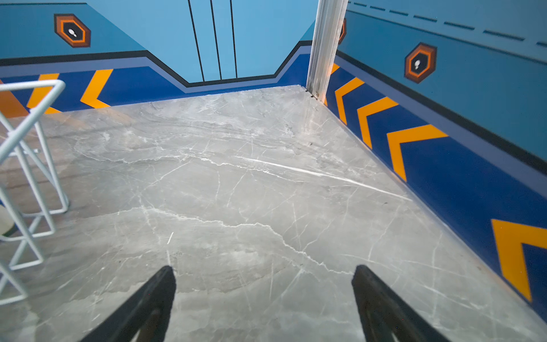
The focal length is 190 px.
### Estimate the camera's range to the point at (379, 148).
13.9 inches

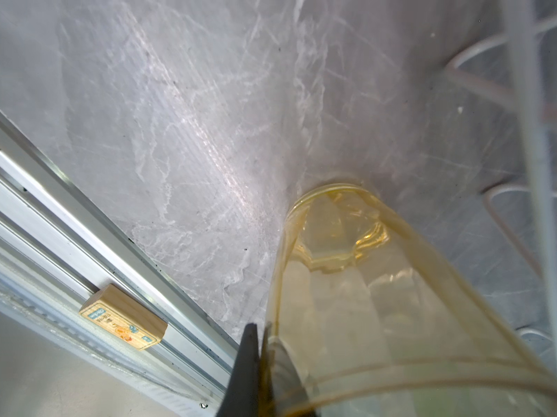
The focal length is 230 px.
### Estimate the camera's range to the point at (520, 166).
5.1 inches

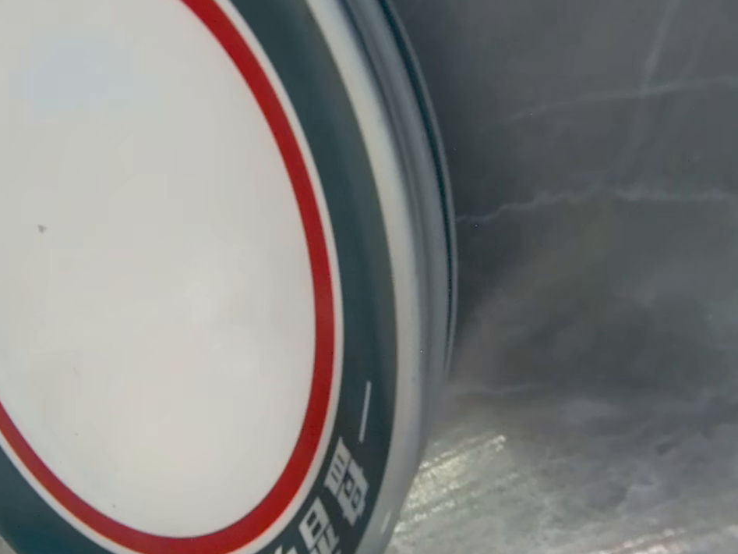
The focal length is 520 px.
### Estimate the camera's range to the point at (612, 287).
3.9 inches

